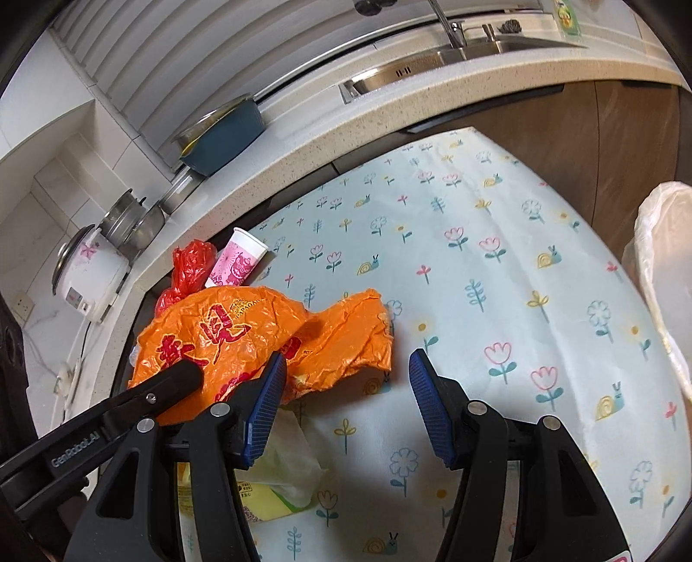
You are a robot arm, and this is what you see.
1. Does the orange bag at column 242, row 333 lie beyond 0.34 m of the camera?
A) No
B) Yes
A) No
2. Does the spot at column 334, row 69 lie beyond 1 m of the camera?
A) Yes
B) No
B) No
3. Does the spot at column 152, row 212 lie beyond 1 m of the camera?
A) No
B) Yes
A) No
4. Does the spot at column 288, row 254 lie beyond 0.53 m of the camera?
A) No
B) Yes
A) No
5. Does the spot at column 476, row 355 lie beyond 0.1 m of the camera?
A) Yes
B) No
A) Yes
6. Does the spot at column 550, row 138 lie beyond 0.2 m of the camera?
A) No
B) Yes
B) Yes
